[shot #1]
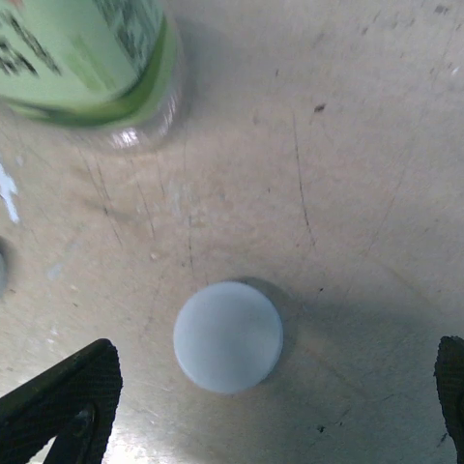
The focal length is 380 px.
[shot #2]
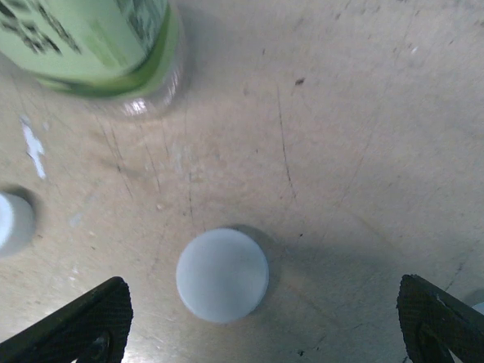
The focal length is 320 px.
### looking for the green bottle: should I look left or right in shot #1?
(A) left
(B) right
(A) left

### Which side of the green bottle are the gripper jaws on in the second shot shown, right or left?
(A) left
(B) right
(B) right

